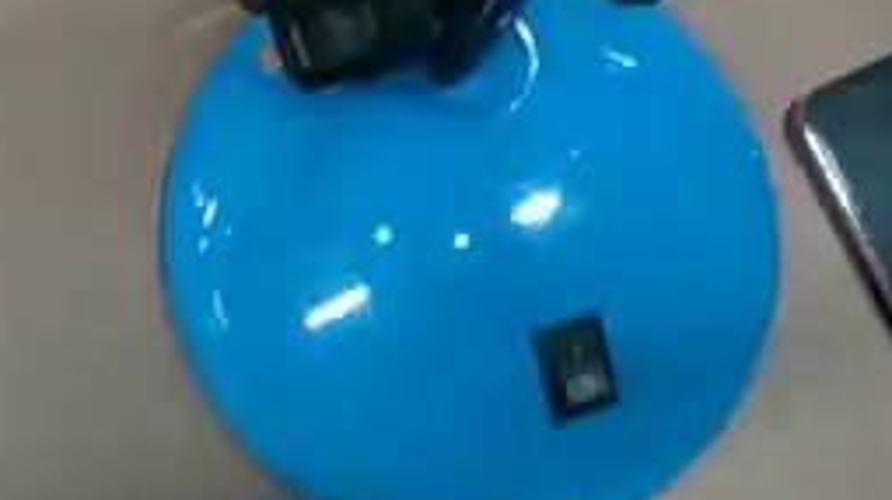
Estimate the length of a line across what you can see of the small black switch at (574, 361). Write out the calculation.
True size ~ 1.9 cm
Edges: (566, 323), (587, 415)
Size in the image = sqrt((587 - 566)**2 + (415 - 323)**2) = 94 px
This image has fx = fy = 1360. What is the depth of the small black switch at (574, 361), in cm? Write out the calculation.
Distance = focal length * true size / size in the image = 1360 * 1.9 / 94 = 27.5 cm
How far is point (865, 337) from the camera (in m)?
0.32
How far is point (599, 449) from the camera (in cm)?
29.3
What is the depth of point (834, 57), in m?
0.34
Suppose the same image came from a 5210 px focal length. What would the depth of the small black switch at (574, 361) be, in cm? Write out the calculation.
Distance = focal length * true size / size in the image = 5210 * 1.9 / 94 = 105.3 cm
